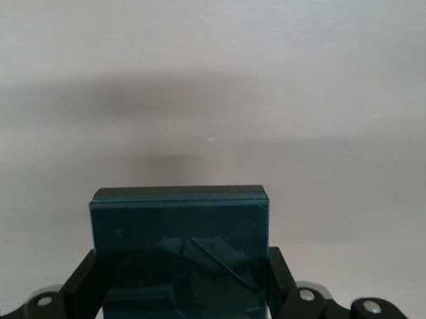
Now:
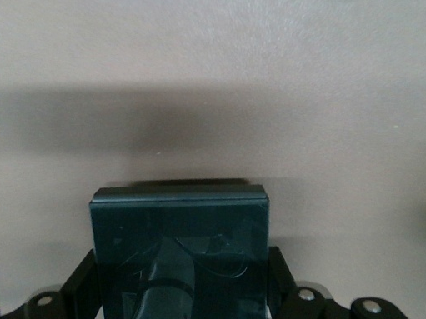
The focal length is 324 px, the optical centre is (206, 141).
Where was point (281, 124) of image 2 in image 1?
out of view
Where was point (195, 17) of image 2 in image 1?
[374, 63]
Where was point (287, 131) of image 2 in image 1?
out of view
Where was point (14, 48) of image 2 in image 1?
[259, 93]
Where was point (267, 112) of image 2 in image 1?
[418, 118]
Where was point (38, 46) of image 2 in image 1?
[274, 90]
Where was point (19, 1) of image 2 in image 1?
[264, 64]
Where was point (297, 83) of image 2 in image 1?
out of view
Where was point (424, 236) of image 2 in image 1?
out of view
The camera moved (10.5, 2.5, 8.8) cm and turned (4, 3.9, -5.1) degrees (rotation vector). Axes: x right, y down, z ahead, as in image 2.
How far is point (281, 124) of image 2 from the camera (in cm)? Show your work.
Same point in image 1: out of view, so can't triangulate
Estimated depth ≈ 14.6 cm
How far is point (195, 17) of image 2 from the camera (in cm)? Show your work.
Same point in image 1: (374, 63)
Lens distortion: small
Without the rotation = (374, 63) rotated by (-4, -3.9, 5.1) degrees = (350, 102)
Shift in x = 350 - 195 = 155 px
Pixels from centre = 350 - 206 = 144 px
Depth = (focal length · move right - pixels from centre · move ahead) / shift = (324 · 10.5 - 144 · 8.8) / 155 = (3402 - 1267.2) / 155 = 2134.8 / 155 = 13.8 cm
